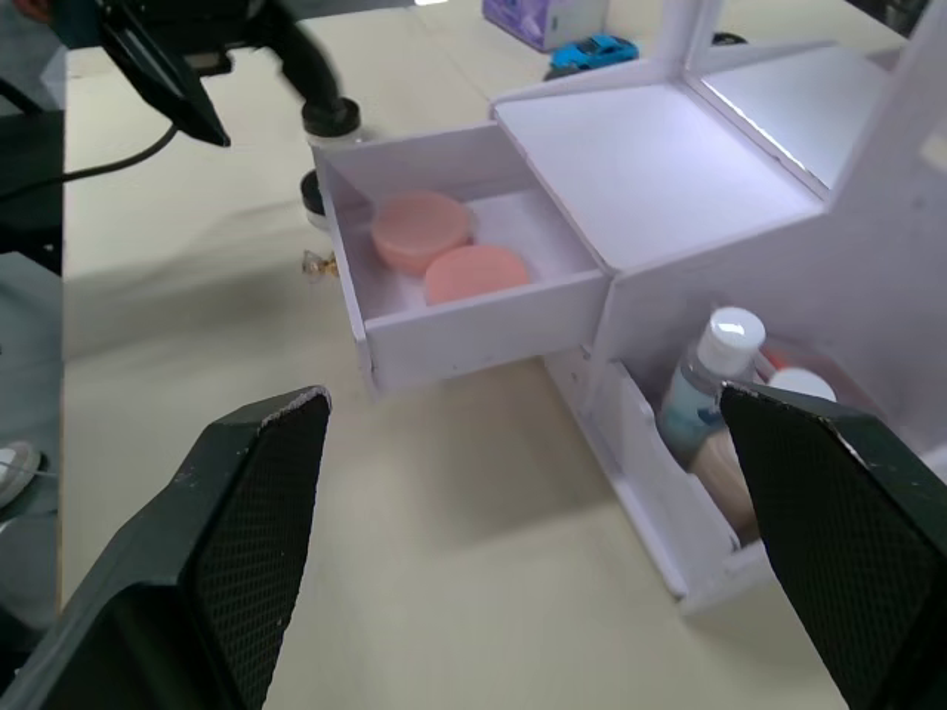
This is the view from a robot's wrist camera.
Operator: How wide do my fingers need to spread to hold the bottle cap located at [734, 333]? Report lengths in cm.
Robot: 2.1
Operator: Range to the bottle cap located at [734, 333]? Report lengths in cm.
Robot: 23.9
